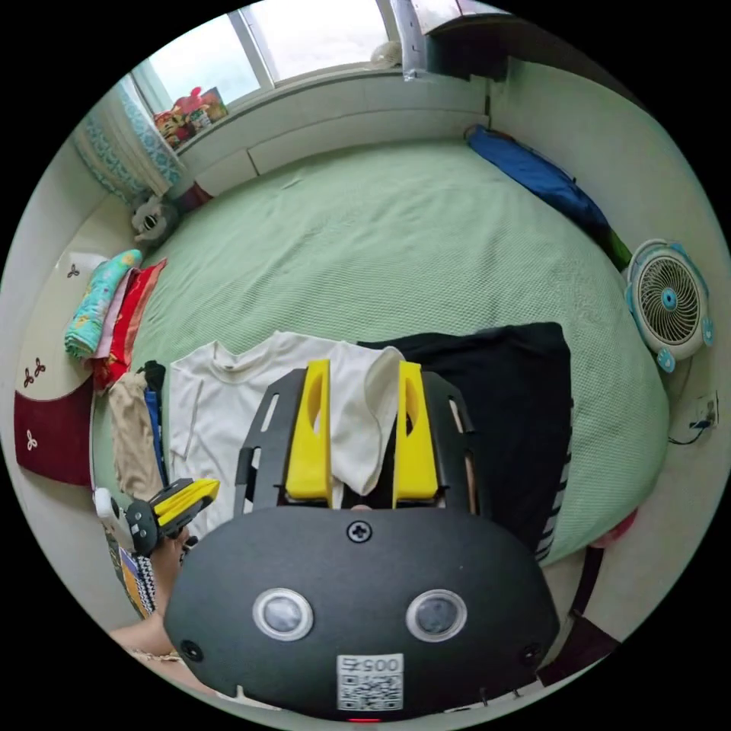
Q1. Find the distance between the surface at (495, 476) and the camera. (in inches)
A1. roughly 7.4 in

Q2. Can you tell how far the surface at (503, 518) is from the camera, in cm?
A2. roughly 17.7 cm

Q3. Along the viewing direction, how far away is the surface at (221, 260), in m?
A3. roughly 0.552 m

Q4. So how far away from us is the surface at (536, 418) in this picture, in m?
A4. roughly 0.192 m

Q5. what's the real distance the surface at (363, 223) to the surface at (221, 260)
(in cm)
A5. roughly 48.5 cm

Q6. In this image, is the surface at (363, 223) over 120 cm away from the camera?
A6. no

